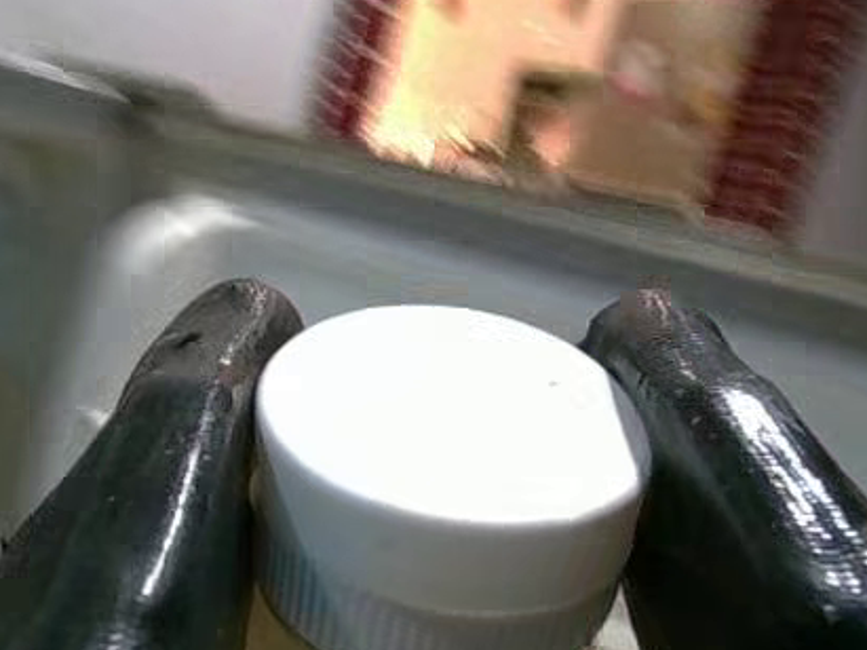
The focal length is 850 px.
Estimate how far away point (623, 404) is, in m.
0.080
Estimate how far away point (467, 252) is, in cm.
32.3
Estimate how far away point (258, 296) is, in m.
0.095
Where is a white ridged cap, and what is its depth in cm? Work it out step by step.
Pixel: (448, 488)
Edges: (256, 496), (637, 504)
Span in the image = sqrt((637 - 256)^2 + (504 - 496)^2) = 381 px
Actual span: about 3.2 cm
Distance from the camera = focal length * actual span / span in the image = 850 * 3.2 / 381 = 7.1 cm
